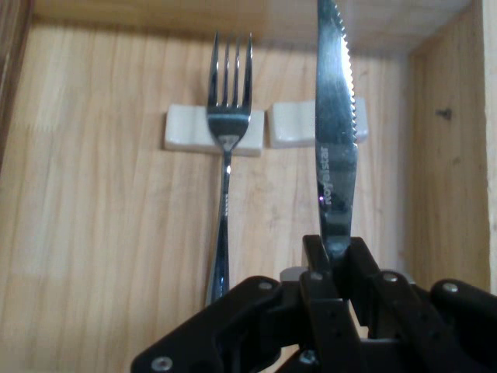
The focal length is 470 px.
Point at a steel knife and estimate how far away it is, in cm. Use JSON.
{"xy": [334, 132], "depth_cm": 17.3}
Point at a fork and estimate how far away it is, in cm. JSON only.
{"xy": [225, 148], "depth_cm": 34.6}
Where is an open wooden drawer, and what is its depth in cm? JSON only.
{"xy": [92, 201], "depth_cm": 35.0}
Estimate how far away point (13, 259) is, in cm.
33.8
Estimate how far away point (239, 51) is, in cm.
37.4
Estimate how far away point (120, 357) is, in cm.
33.0
